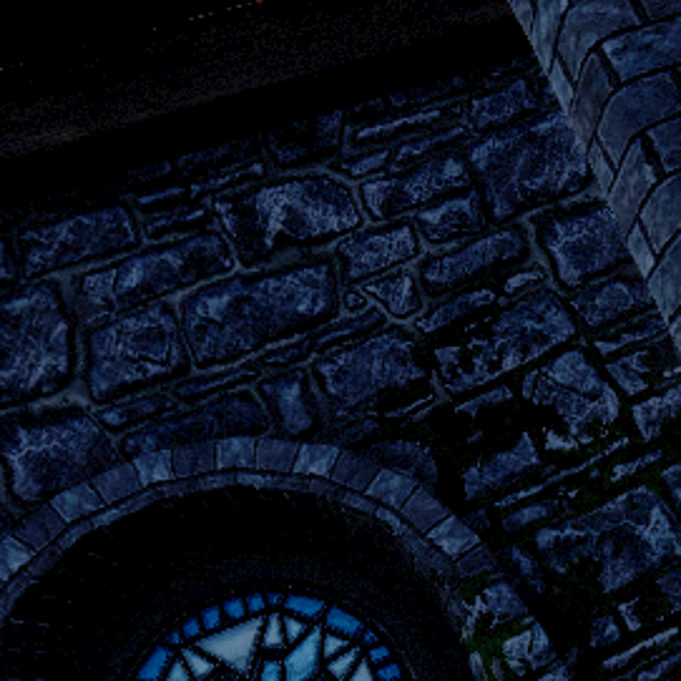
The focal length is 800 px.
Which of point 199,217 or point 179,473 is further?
point 199,217

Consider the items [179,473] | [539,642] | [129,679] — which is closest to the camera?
[539,642]

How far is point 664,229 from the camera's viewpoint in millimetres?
2252

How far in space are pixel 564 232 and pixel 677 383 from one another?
125 cm

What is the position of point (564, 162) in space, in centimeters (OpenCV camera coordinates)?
(153, -117, 558)

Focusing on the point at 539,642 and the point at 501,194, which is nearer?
the point at 539,642

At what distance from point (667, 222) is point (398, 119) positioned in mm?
3751

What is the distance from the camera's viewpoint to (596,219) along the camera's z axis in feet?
17.7

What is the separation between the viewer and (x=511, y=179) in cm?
555

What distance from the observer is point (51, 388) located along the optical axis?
203 inches

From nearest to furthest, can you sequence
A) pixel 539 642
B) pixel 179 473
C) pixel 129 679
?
pixel 539 642, pixel 179 473, pixel 129 679

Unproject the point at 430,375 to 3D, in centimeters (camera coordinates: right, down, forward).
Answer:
(58, 23, 501)

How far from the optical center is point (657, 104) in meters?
2.31

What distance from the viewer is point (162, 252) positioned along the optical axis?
549cm

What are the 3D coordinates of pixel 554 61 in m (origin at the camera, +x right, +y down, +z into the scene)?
(0.69, -0.86, 2.68)

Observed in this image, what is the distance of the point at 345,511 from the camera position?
4733 millimetres

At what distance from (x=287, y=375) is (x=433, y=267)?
1.16 m

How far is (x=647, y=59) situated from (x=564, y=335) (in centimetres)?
284

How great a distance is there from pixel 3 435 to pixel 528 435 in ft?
10.1

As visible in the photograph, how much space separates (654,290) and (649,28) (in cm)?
73

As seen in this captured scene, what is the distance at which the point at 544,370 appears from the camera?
497 centimetres

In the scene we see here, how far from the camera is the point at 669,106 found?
2.31 m
